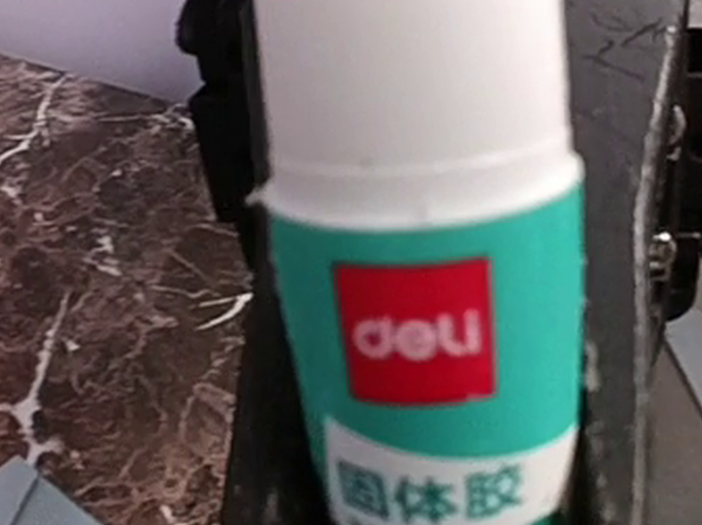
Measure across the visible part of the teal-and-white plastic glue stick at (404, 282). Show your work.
Physical size: about 2.2 cm
Edge pixels: (279, 287), (581, 275)
Size in pixels = sqrt((581 - 279)^2 + (287 - 275)^2) = 302 px
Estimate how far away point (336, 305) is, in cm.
4.9
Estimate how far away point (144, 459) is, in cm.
32.8
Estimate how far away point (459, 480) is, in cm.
5.1
